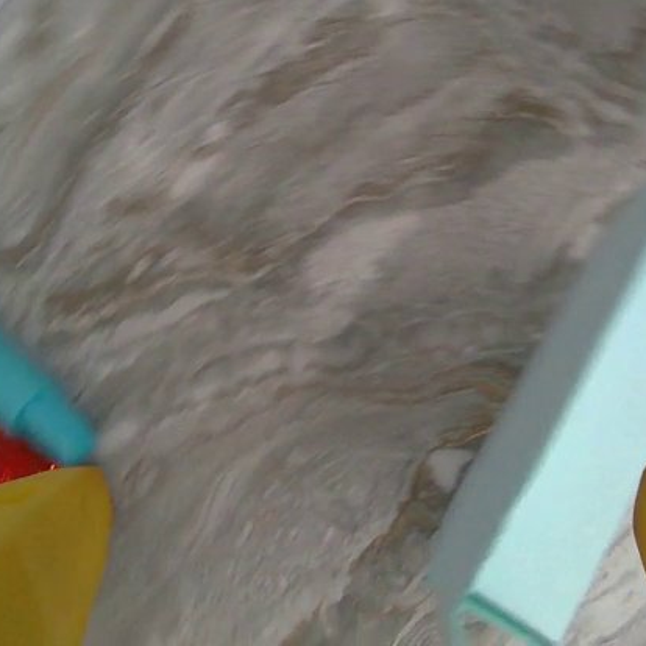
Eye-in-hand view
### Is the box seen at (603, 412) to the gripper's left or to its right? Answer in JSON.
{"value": "right"}

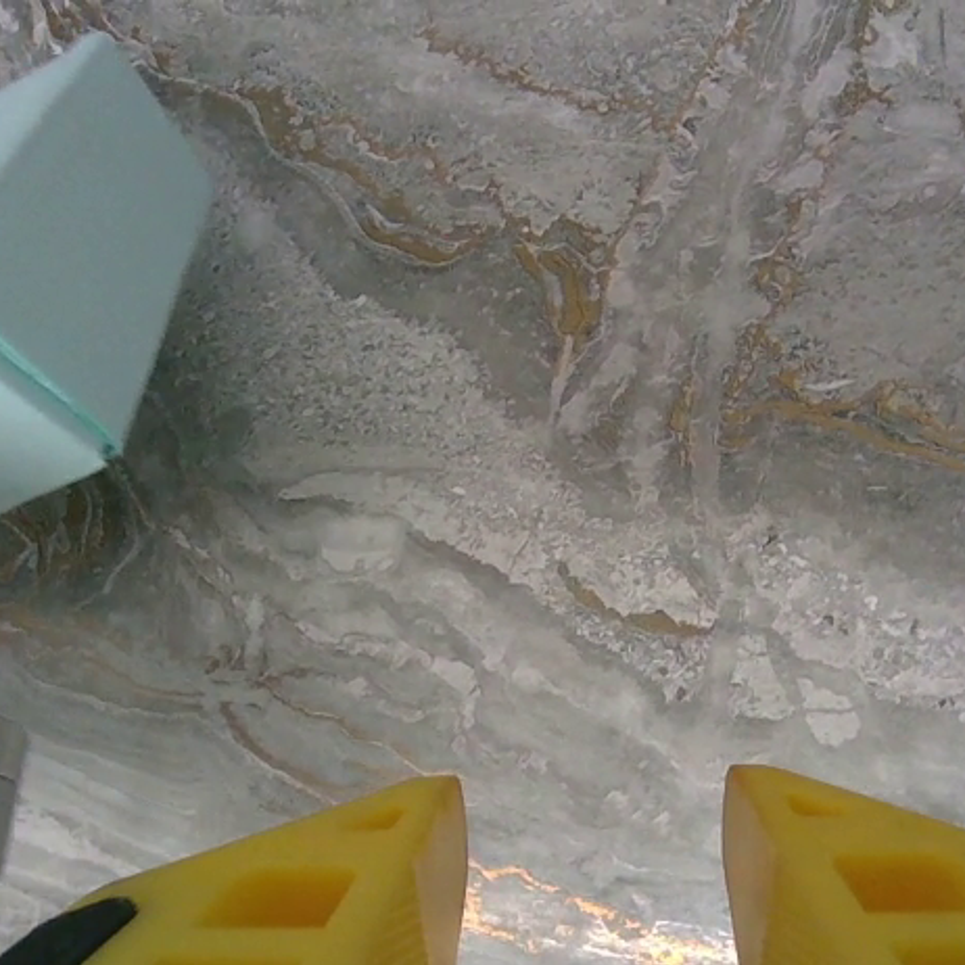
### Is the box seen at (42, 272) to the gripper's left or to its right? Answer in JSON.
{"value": "left"}

